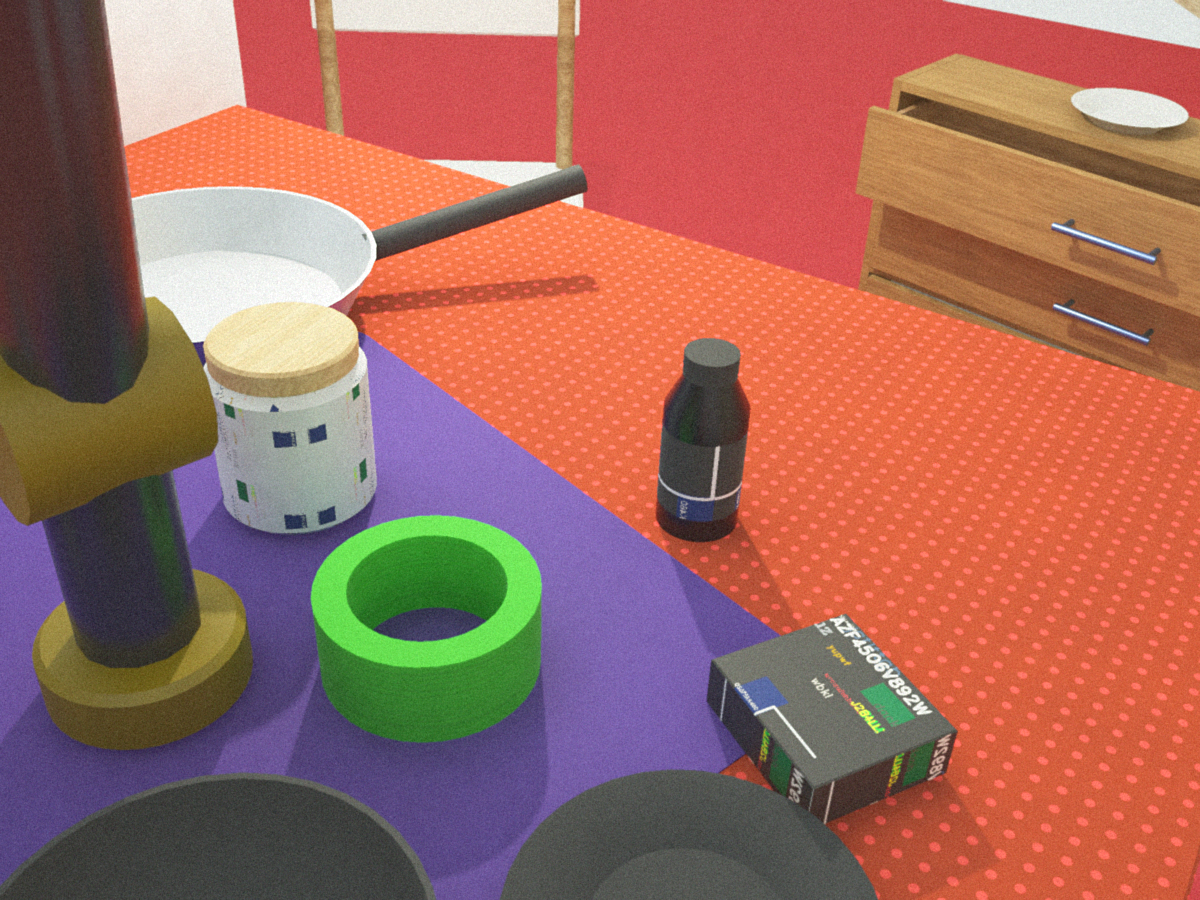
[request] What distance is there between point (x=197, y=197) and the bottle at (x=703, y=444)? Use centimeters. Digits only.
[reply] 50.7
[request] What distance is there between the jar at (x=291, y=417) and the box at (x=829, y=718)? Use centimeters. Digits only.
[reply] 30.7
[request] What distance is there between point (x=988, y=105) and point (x=71, y=737)? Use centimeters. Digits only.
[reply] 147.1
[request] What distance is there between point (x=693, y=433) and point (x=730, y=170)? Use centimeters. Digits only.
[reply] 277.3
[request] What distance is there between point (x=77, y=827) and point (x=427, y=678)? Use centimeters. Digits only.
[reply] 15.2
[request] How far into the scene is the box at (x=829, y=718), counting from the camera? Use centimeters. Digits only.
[reply] 55.7
